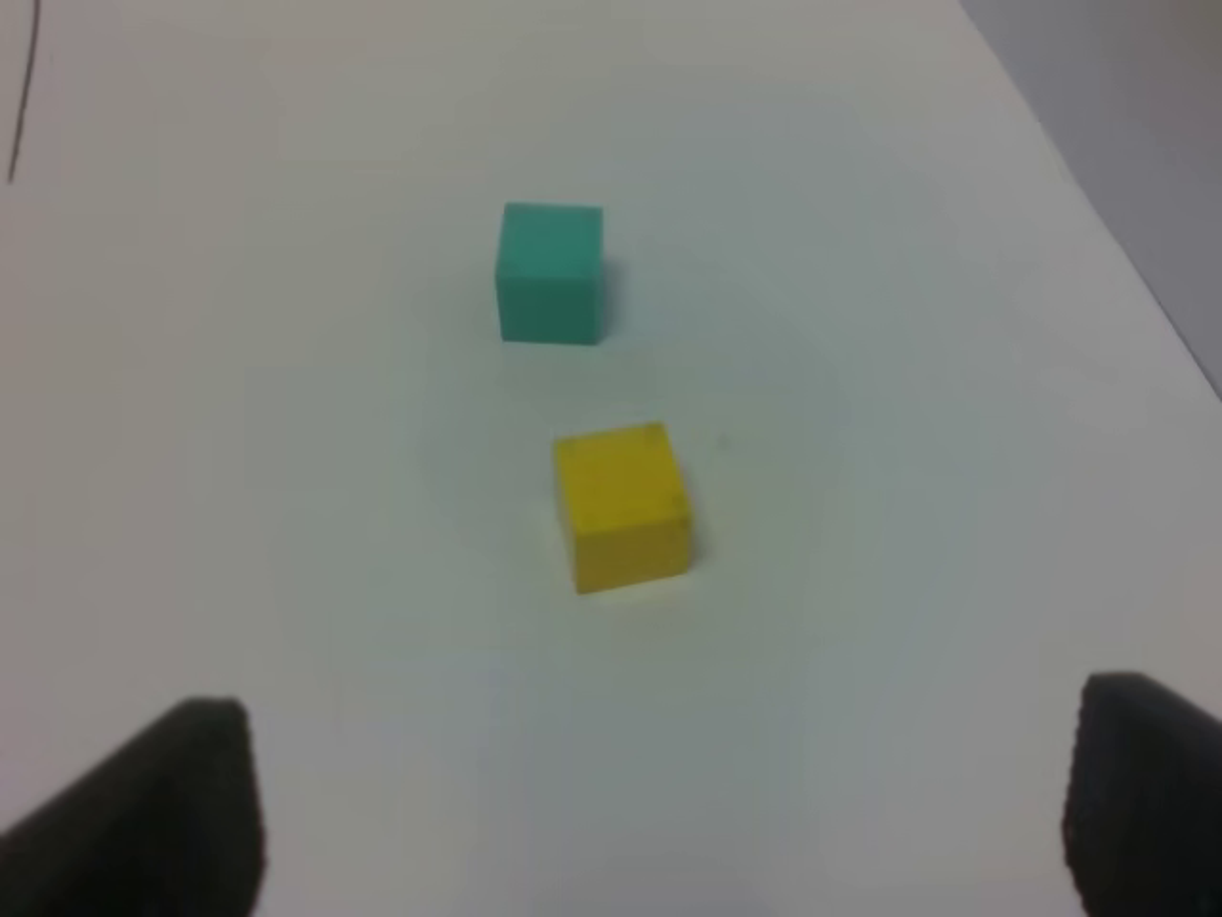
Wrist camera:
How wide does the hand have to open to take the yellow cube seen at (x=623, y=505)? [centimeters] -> 4.4 cm
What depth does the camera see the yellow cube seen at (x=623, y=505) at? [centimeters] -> 39.6 cm
